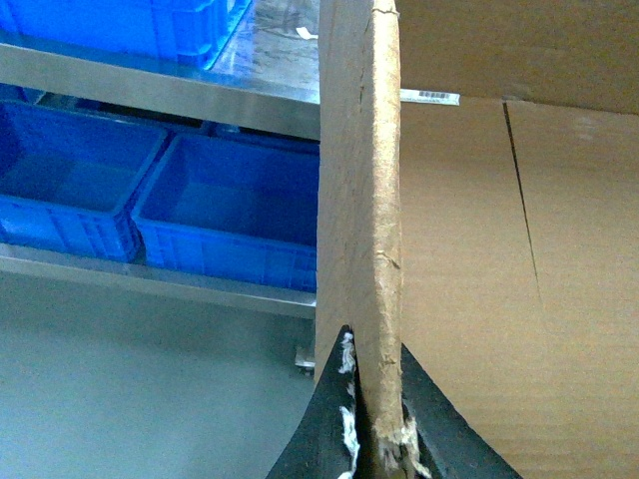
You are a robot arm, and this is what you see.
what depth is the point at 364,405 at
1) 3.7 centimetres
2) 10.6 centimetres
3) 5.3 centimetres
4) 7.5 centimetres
4
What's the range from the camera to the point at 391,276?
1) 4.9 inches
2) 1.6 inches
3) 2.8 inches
3
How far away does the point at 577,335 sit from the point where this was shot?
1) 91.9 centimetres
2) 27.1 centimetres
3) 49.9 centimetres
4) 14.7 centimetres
2
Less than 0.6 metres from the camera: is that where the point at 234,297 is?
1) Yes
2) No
2
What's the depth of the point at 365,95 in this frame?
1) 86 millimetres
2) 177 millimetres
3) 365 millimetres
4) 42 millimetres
1
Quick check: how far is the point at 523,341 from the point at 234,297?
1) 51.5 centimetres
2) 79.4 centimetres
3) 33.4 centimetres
2
